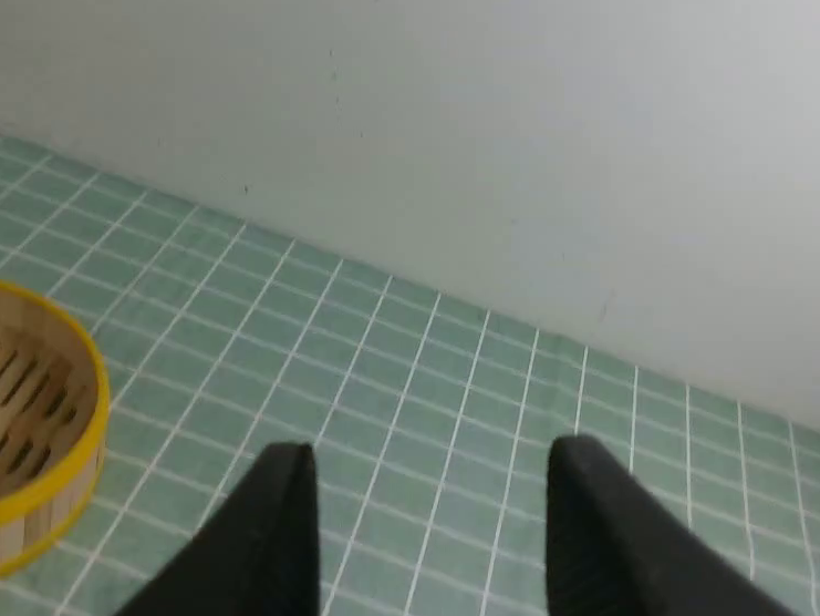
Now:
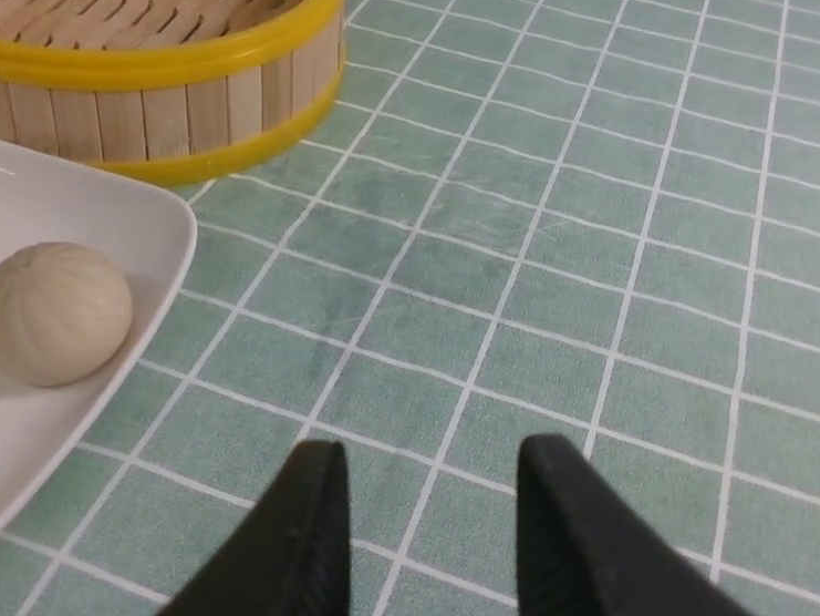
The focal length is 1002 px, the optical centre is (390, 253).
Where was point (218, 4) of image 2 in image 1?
[0, 413]
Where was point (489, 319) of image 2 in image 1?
out of view
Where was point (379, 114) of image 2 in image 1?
[125, 512]
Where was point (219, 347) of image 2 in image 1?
out of view
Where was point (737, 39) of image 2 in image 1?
[424, 422]
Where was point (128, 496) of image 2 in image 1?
out of view
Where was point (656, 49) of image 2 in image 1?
[360, 434]
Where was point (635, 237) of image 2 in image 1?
out of view
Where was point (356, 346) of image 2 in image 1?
out of view
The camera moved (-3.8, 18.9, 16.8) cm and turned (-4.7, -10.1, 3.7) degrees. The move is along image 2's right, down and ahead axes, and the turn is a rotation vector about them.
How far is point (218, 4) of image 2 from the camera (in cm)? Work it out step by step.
Match in image 1: (0, 413)
Lens distortion: small
With the camera's turn undone = (0, 413) rotated by (4.7, 10.1, -3.7) degrees = (203, 342)
Shift in y = 342 - 4 = 338 px
Pixels from centre = 342 - 253 = 89 px
Depth = (focal length · move down - pixels from centre · move ahead) / shift = (1002 · 18.9 - 89 · 16.8) / 338 = (18937.8 - 1495.2) / 338 = 17442.6 / 338 = 51.6 cm
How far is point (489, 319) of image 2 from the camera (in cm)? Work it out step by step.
Match in image 1: out of view, so can't triangulate
Estimated depth ≈ 40.3 cm
